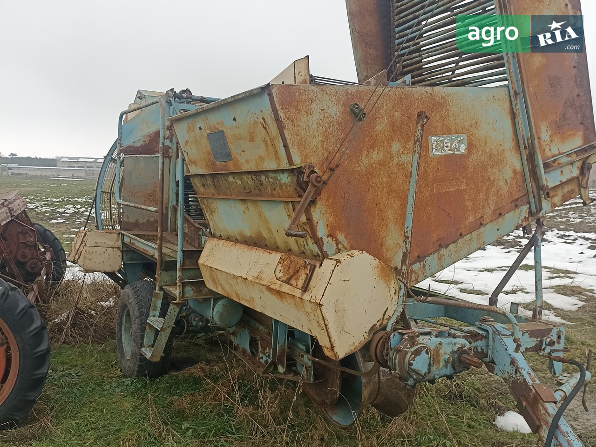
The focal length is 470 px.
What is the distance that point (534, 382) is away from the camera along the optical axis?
7.02 ft

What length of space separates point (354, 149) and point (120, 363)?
319 centimetres

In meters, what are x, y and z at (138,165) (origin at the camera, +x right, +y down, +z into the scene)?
(-1.66, -0.60, 4.92)

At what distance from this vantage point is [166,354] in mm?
4047

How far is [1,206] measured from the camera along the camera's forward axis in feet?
16.5

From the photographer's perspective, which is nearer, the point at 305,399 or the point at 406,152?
the point at 406,152

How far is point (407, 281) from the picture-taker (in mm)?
2539

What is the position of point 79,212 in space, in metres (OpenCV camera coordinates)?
(-7.51, -0.38, 16.33)

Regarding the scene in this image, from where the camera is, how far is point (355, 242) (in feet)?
7.90

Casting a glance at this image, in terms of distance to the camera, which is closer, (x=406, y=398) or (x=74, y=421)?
(x=406, y=398)

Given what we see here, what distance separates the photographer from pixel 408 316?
2875 millimetres

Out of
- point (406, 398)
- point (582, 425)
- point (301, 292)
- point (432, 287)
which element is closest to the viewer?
point (301, 292)

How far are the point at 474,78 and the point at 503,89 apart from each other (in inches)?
11.7

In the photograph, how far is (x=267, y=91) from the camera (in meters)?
2.25

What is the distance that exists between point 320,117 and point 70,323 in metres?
3.99

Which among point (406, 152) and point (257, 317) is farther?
point (257, 317)

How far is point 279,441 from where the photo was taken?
3072 millimetres

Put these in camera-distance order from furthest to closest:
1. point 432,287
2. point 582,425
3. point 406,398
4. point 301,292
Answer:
1. point 432,287
2. point 582,425
3. point 406,398
4. point 301,292

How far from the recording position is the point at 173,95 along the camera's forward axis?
4.05m

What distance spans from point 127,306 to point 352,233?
2.79 metres

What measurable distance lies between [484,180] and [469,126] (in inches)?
13.2

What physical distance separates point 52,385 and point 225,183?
7.84 ft

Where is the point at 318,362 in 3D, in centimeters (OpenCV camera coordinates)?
(13, 86, 295)
